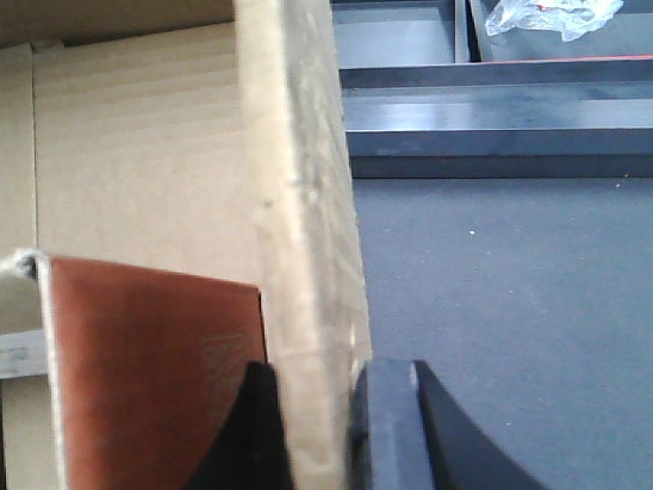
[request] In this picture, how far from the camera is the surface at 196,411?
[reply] Around 15.1 cm
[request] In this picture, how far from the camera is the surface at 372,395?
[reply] Around 9.2 cm
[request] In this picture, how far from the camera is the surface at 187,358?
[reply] Around 15.2 cm
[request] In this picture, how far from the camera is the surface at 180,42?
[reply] Around 29.8 cm
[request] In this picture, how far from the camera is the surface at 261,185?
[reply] Around 7.6 cm
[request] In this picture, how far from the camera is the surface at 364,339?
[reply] Around 14.1 cm
